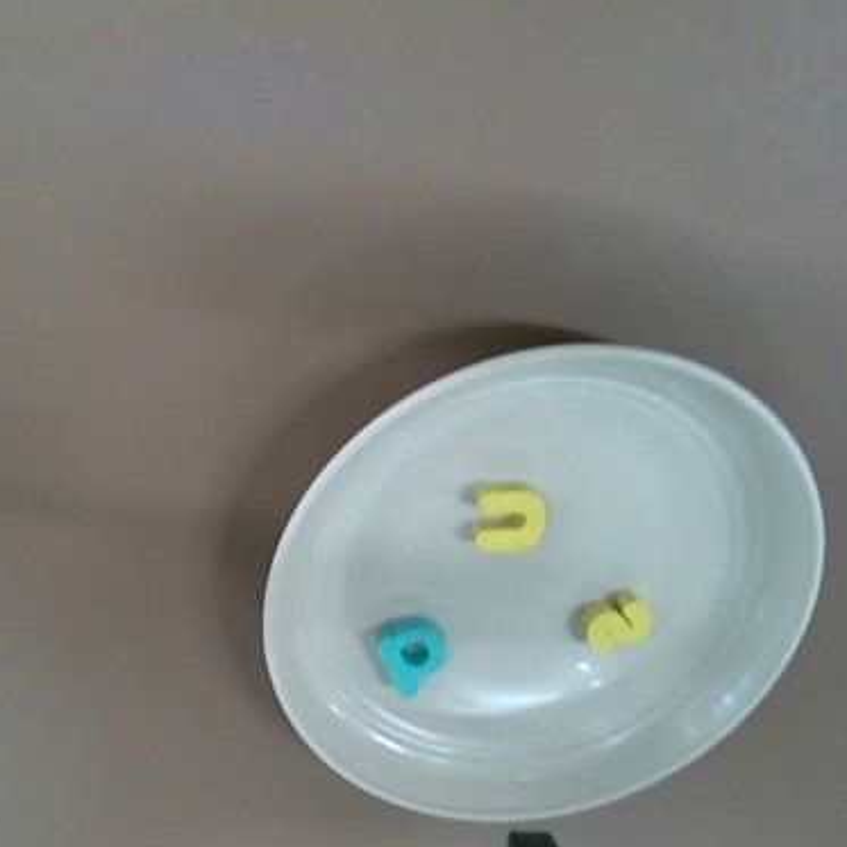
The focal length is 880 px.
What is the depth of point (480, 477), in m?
0.304
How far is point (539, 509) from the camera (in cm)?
30.7
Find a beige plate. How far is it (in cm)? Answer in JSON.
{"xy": [673, 471], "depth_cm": 30.7}
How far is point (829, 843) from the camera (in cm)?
40.8
